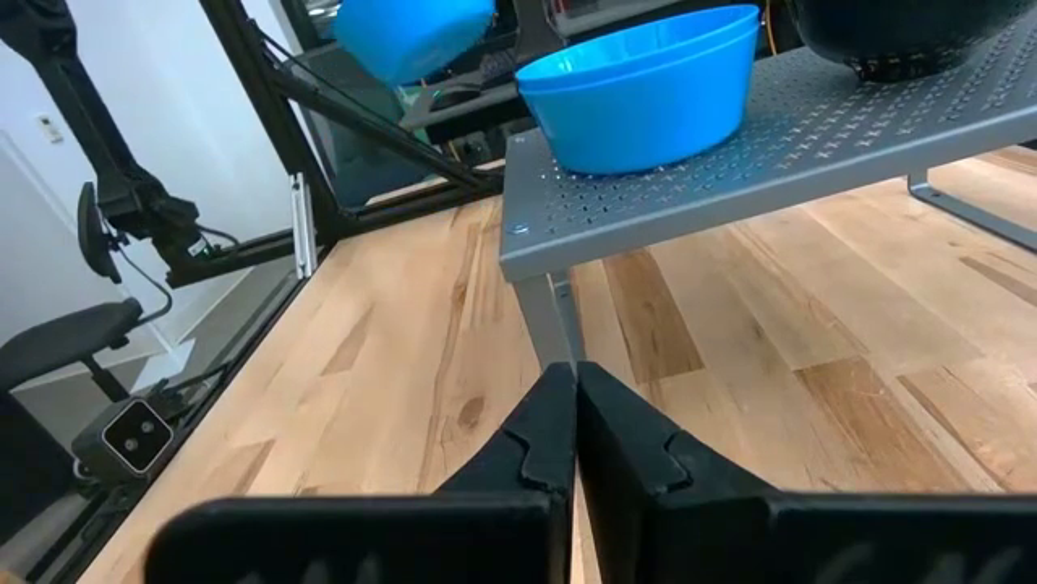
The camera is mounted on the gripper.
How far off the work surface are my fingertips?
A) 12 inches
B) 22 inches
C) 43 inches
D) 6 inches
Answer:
D)
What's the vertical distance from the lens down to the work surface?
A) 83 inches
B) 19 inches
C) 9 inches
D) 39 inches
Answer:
C)
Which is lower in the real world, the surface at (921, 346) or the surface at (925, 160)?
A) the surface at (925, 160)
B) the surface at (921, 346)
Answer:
B)
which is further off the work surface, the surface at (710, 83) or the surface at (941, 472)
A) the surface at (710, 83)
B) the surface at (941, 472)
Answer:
A)
